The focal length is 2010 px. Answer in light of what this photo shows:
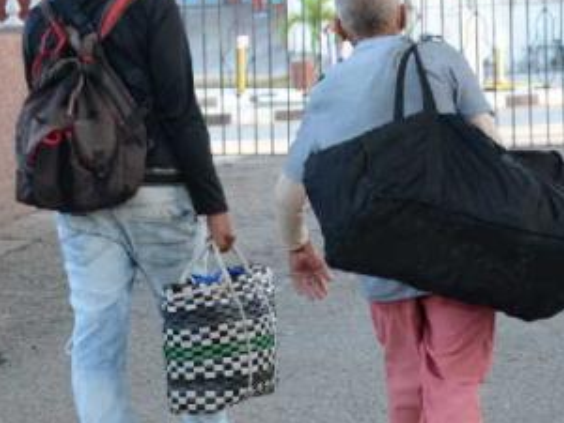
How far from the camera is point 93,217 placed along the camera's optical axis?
20.0 ft

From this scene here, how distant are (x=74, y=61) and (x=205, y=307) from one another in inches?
33.0

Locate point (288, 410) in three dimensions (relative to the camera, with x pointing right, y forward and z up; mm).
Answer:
(26, 7815, -773)

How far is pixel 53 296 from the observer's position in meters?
11.1

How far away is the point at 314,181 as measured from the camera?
5495 mm

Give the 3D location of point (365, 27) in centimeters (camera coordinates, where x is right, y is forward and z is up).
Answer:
(24, 577, 53)

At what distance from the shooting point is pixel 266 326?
620cm

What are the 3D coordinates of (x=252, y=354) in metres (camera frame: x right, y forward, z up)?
(-0.09, 6.14, -0.44)

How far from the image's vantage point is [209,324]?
6065mm

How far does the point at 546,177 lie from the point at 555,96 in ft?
82.4

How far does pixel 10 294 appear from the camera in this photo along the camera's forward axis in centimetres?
1114

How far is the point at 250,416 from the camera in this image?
25.4 feet

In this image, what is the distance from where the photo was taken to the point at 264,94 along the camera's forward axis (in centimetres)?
3197

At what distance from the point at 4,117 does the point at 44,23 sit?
8.39 meters

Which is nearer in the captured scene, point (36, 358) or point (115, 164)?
point (115, 164)

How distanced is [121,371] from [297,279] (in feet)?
2.20

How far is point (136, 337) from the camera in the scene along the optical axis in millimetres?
9662

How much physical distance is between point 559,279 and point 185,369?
127 centimetres

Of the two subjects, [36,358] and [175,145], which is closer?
[175,145]

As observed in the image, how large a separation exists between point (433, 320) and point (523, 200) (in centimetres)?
44

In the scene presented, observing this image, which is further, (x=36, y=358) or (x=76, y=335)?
(x=36, y=358)
